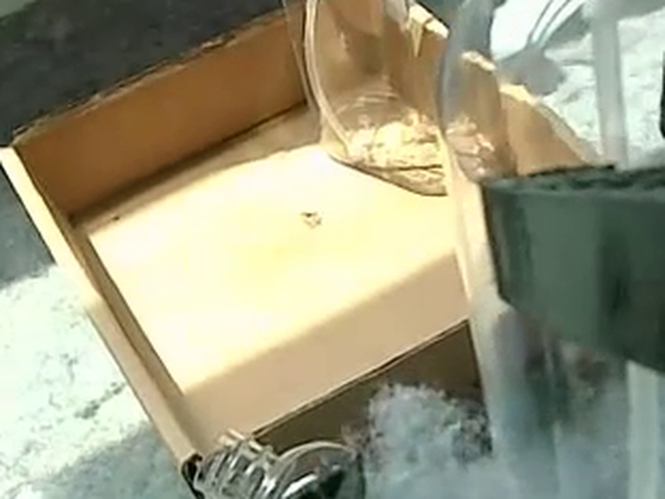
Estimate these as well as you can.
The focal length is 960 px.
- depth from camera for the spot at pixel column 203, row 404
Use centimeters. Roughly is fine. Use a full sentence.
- The spot at pixel column 203, row 404 is at a depth of 30 cm.
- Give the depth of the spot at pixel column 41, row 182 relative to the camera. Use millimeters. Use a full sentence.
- Seen from the camera, the spot at pixel column 41, row 182 lies at a depth of 340 mm.
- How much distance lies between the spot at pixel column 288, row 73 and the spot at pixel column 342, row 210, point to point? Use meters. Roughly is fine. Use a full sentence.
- The spot at pixel column 342, row 210 lies at a distance from the spot at pixel column 288, row 73 of about 0.06 m.
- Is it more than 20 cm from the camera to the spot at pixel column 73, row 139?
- yes
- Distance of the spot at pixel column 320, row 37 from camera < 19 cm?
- no
